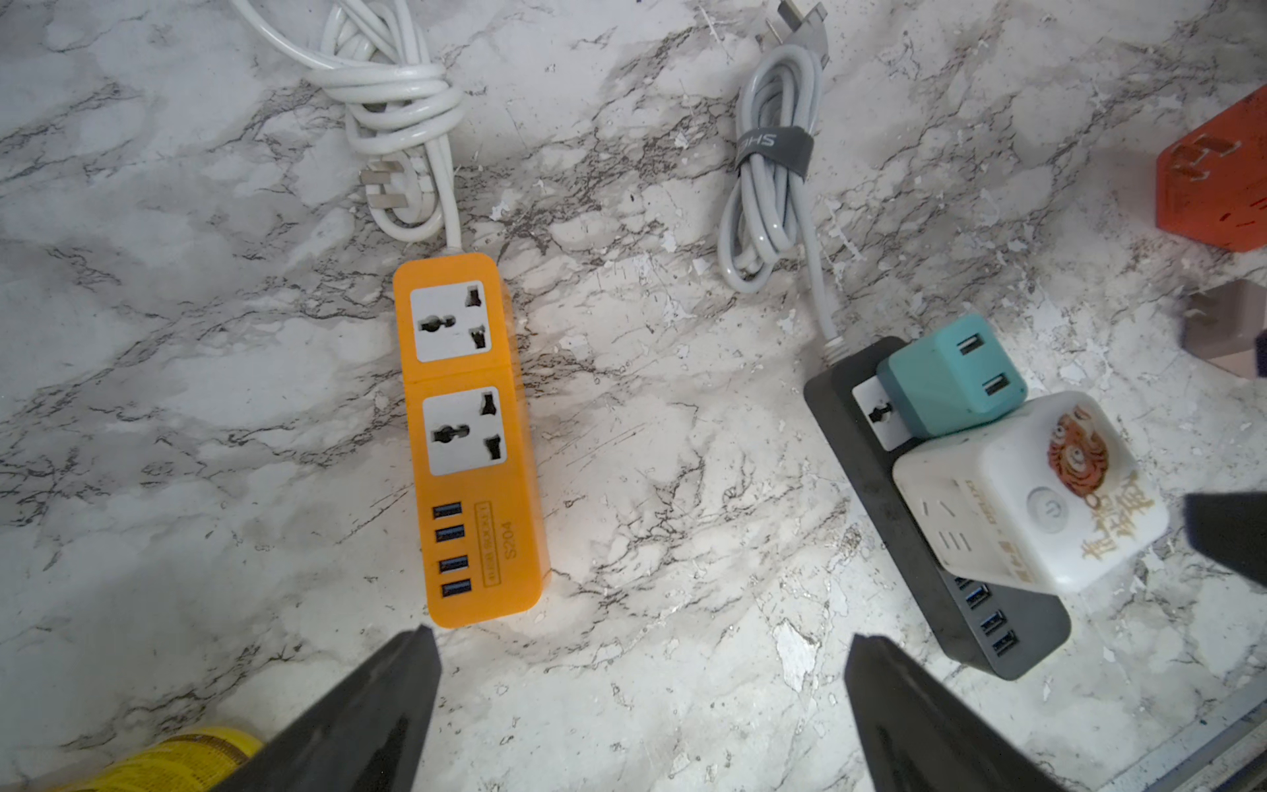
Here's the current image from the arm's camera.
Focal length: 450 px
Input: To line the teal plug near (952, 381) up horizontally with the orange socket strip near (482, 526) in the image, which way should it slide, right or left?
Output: Left.
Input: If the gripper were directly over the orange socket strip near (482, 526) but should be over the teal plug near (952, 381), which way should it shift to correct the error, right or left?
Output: Right.
